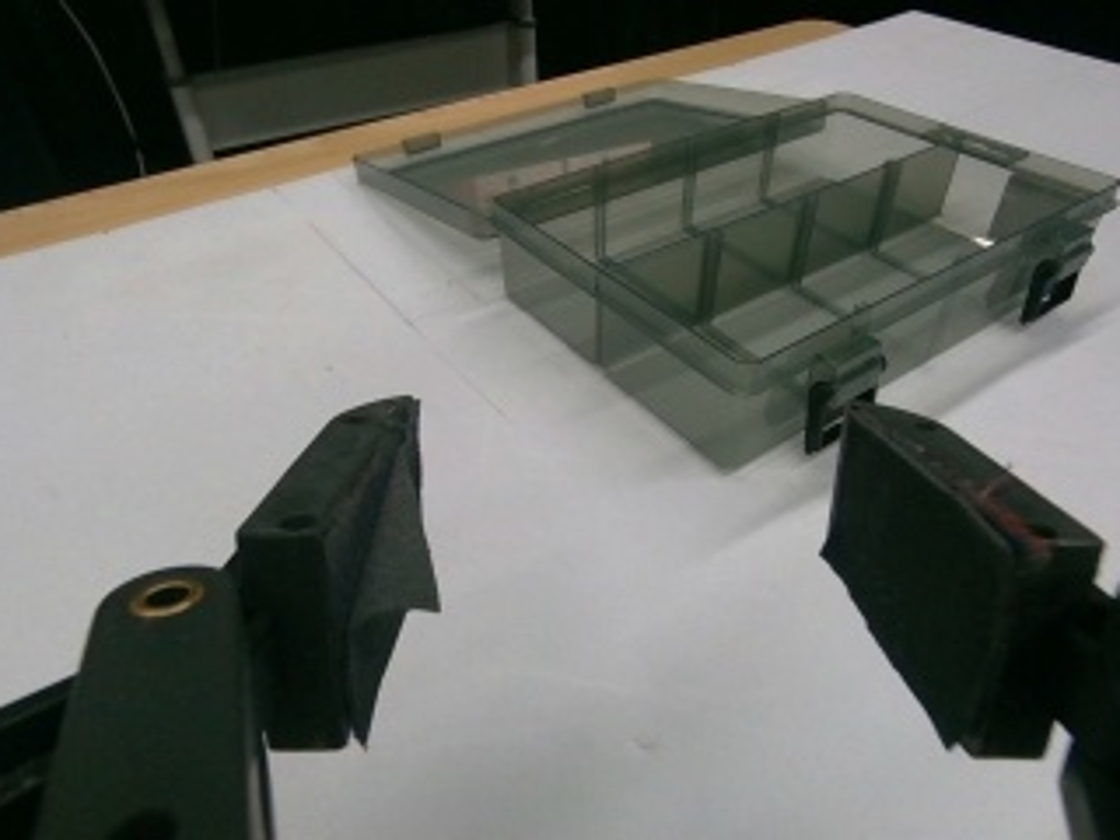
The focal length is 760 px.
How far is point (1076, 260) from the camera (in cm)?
26.7
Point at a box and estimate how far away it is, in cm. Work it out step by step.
Location: (806, 264)
Endpoints: (532, 316), (1103, 173)
Size in pixels = sqrt((1103 - 532)^2 + (316 - 173)^2) = 589 px
Physical size: about 22.1 cm
Distance = focal length * physical size / size in pixels = 760 * 22.1 / 589 = 28.5 cm
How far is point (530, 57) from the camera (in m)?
1.700
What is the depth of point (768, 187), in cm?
35.9
